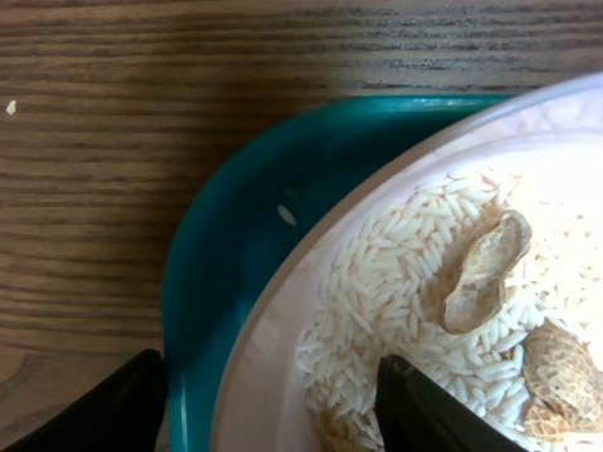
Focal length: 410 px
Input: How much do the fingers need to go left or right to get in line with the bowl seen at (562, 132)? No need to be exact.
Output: Right by 6 centimetres.
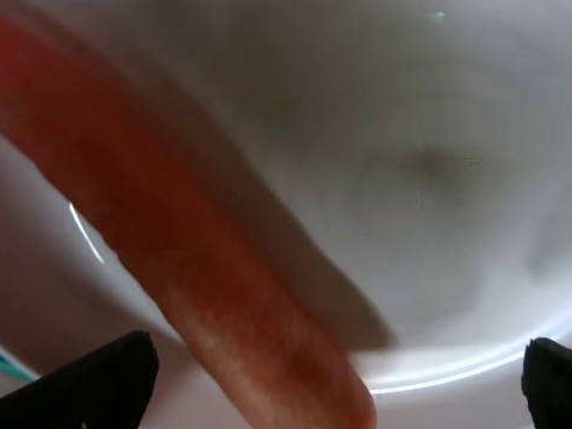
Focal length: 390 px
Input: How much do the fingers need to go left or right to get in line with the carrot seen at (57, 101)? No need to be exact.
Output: Left by 5 centimetres.
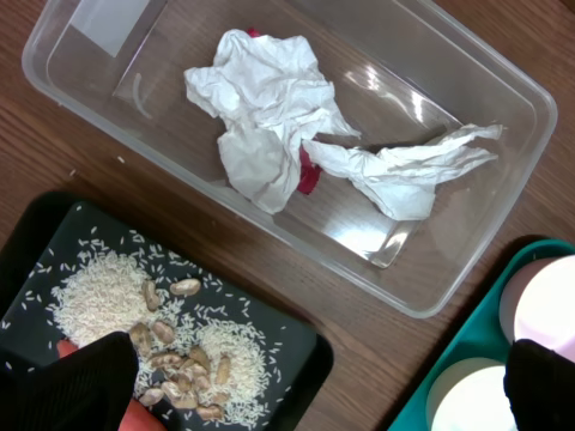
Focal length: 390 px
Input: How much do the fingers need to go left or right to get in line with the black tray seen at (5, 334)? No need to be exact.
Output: Left by 27 centimetres.
